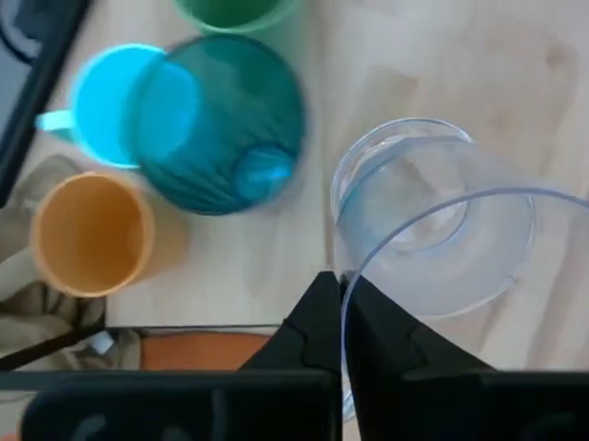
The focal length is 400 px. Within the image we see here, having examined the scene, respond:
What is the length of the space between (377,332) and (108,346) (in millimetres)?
356

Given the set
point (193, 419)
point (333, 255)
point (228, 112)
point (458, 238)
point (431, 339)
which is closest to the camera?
point (193, 419)

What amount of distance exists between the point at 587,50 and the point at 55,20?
539 millimetres

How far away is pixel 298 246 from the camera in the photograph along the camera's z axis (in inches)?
13.35

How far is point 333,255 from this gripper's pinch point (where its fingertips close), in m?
0.232

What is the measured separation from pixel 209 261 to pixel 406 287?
23.5cm

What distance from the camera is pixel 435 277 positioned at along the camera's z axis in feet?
0.480

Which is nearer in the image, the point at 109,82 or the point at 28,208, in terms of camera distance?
the point at 109,82

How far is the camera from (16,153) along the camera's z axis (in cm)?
40.9

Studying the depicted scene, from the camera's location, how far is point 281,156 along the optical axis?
1.118ft

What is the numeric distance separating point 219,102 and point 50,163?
26.0 centimetres

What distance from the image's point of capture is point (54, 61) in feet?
1.352

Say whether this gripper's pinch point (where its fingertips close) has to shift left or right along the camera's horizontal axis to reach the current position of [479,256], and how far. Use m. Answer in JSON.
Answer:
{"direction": "right", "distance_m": 0.056}

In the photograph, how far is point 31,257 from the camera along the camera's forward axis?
306 millimetres

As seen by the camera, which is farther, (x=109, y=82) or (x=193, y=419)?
(x=109, y=82)

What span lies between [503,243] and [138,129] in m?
0.195

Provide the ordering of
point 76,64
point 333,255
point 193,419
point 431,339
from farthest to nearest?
1. point 76,64
2. point 333,255
3. point 431,339
4. point 193,419

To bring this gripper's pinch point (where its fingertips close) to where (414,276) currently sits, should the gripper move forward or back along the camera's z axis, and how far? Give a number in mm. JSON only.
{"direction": "forward", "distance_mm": 39}

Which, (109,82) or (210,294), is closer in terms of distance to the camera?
(109,82)

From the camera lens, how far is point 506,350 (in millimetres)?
360

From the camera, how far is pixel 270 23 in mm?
224

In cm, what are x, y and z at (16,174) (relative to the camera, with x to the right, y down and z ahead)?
(-28.8, -4.8, 41.4)

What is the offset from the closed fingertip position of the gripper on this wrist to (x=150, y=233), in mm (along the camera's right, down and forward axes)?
(-102, -12, 139)

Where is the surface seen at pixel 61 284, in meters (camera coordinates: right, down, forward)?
(-0.147, 0.041, 0.252)

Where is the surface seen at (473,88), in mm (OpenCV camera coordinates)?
(176, -130, 386)

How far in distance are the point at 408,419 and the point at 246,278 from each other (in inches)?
11.60

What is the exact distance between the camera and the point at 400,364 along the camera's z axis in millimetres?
60
